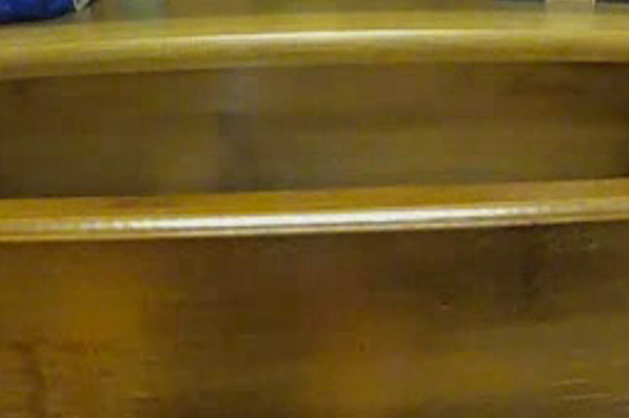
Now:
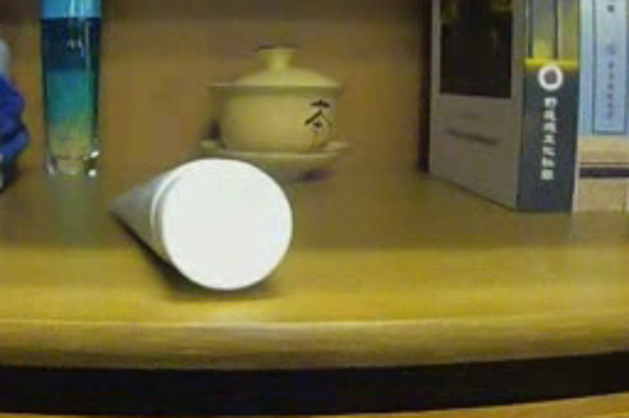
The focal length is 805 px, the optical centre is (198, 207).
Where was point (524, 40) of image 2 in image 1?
out of view
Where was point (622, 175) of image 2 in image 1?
out of view
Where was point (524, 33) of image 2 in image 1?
out of view
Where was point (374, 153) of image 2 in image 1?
out of view
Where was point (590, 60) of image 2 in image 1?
out of view
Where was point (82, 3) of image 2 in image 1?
out of view
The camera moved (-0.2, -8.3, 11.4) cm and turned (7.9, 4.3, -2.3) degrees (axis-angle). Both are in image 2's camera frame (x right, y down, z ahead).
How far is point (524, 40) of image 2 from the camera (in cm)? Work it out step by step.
Same point in image 1: out of view, so can't triangulate
Depth by eye ≈ 38.5 cm
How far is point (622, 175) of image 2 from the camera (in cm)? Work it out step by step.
Same point in image 1: out of view, so can't triangulate
Depth by eye ≈ 39.6 cm
